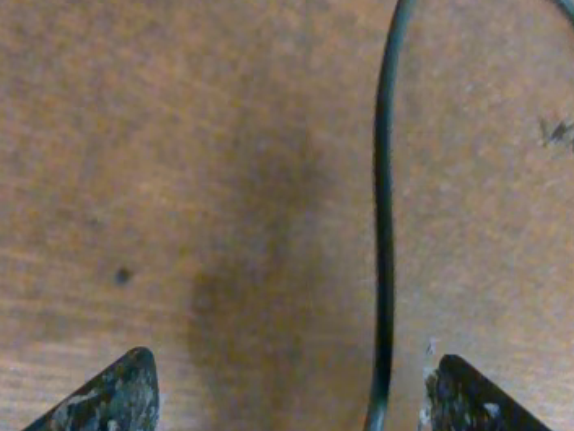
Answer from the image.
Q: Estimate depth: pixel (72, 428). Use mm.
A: approx. 67 millimetres
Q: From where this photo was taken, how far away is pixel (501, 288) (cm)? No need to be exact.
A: approx. 15 centimetres
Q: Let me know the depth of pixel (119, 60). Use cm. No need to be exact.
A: approx. 10 centimetres
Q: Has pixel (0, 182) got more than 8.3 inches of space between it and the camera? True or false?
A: false
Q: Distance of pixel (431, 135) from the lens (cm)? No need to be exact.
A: approx. 13 centimetres
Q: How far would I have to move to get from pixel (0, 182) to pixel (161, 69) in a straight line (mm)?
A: approx. 37 millimetres
